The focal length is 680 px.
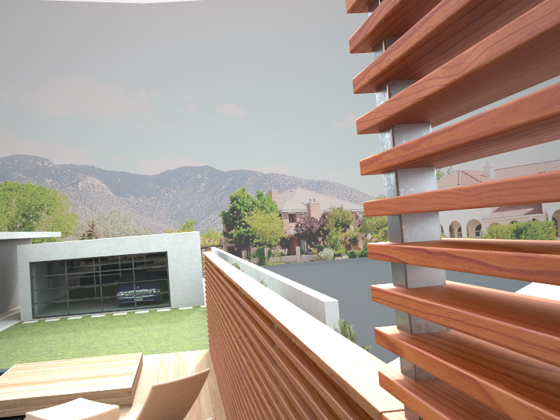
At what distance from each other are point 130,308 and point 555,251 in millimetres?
25761

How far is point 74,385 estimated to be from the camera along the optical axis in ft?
29.0

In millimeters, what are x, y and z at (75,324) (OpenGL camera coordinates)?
(-6844, -3823, -22568)

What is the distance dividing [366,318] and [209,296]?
13177 millimetres

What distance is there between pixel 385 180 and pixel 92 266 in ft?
82.7

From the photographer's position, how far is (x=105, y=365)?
10.1 metres

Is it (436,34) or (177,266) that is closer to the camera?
(436,34)

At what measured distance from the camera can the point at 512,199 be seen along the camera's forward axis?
2.59 feet

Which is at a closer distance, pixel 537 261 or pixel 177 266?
pixel 537 261

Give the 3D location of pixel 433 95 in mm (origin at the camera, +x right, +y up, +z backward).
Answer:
(227, 170, -1012)

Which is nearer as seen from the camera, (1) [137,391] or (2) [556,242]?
(2) [556,242]

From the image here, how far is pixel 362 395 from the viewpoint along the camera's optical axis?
1.55m

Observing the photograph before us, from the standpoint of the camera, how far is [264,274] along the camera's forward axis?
14961 millimetres

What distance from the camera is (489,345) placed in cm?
114

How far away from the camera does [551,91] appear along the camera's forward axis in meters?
0.69

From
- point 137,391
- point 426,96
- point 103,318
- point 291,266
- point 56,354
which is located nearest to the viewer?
point 426,96

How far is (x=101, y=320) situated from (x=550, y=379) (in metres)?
23.4

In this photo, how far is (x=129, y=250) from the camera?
25.5 meters

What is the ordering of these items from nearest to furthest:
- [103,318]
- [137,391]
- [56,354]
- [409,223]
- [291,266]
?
[409,223] → [137,391] → [56,354] → [103,318] → [291,266]

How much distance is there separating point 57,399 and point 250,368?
4.90 m

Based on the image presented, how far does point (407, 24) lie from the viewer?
1237 millimetres

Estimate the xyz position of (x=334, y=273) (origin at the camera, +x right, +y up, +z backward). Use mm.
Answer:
(3331, -3933, -42469)

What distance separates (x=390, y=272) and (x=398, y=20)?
3951cm
